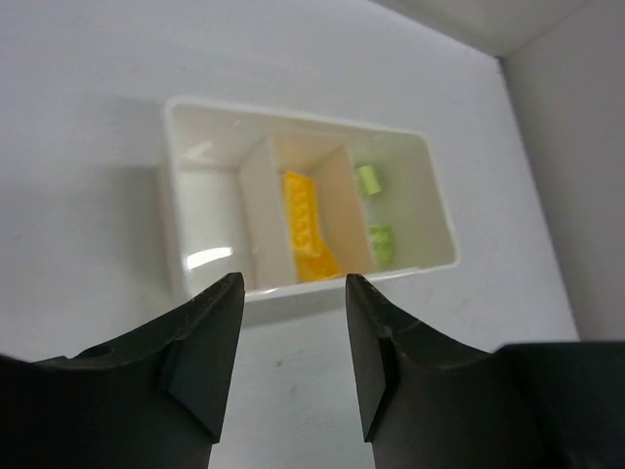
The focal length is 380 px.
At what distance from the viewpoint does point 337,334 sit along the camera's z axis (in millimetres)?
383

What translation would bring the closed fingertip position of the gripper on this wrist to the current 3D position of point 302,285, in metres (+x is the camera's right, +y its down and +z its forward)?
(-0.003, 0.015, 0.116)

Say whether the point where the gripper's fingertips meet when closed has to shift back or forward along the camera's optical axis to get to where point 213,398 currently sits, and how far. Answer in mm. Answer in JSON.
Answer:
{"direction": "back", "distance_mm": 45}

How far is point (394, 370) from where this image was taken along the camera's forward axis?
7.1 cm

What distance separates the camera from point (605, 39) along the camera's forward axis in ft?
2.118

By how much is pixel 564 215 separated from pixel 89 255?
75.2 cm

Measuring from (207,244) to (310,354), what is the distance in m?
0.139

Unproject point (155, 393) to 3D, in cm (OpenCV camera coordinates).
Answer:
(-2.8, 2.7, 6.6)

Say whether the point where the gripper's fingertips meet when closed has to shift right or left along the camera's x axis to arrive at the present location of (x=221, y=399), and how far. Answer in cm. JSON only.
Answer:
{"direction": "left", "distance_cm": 2.2}

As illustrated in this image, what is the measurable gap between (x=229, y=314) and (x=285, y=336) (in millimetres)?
237

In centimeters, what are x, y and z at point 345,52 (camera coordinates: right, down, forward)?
(4.0, -25.0, 50.6)

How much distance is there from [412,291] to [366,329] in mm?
371

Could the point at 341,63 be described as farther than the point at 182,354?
Yes

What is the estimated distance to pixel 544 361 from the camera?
1.29 inches

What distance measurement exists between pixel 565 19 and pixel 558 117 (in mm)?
179

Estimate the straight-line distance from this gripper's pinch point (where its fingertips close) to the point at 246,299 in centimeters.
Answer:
10.0

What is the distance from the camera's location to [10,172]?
272 millimetres

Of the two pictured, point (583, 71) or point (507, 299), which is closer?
point (507, 299)

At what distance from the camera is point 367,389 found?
0.101m

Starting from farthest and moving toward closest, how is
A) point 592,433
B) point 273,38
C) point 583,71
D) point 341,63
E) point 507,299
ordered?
1. point 583,71
2. point 507,299
3. point 341,63
4. point 273,38
5. point 592,433

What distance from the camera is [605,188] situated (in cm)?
64.2

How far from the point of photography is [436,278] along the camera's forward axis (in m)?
0.483

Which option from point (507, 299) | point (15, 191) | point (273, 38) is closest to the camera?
point (15, 191)

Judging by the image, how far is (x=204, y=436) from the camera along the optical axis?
0.316ft

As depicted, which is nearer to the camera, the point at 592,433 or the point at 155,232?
the point at 592,433

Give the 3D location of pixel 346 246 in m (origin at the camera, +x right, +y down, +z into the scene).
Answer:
(0.031, 0.007, 0.376)

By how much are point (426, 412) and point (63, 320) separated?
0.938ft
